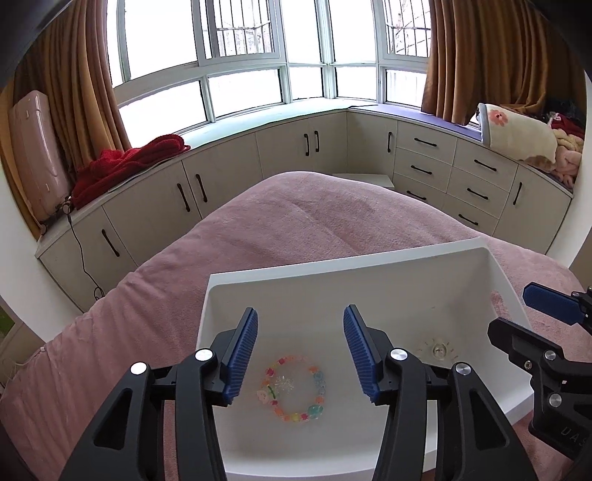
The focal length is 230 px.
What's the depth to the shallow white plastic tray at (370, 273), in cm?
About 19.1 cm.
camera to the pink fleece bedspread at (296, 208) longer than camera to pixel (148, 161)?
Nope
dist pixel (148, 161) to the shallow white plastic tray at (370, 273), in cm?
roughly 84.5 cm
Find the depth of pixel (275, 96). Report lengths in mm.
1498 mm or so.
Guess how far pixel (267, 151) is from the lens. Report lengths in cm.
I'd say 98.4 cm.
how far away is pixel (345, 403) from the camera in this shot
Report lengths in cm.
19.2 cm.
